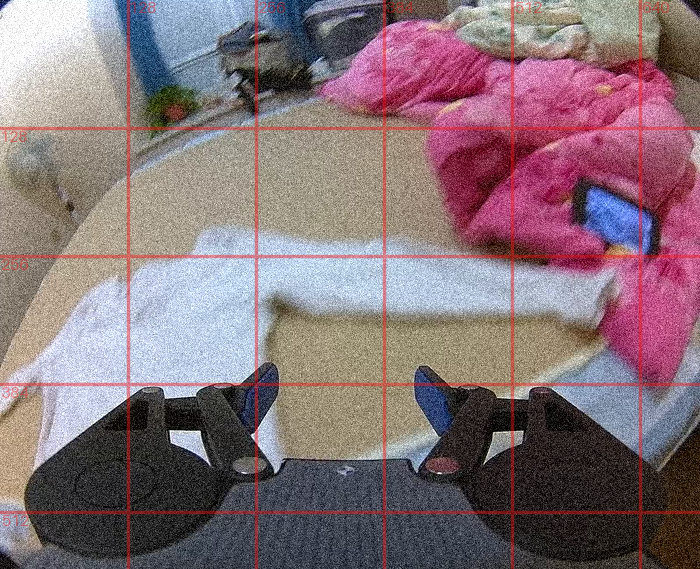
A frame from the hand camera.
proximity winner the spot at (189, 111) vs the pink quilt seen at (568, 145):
The pink quilt seen at (568, 145).
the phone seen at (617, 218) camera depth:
0.32 meters.
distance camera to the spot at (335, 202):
0.60 meters.
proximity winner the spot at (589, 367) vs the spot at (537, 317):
The spot at (589, 367).
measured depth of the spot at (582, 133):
0.36 meters.
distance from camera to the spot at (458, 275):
0.40 meters.
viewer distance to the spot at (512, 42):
0.65 meters.
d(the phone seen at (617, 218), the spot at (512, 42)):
0.71 meters.
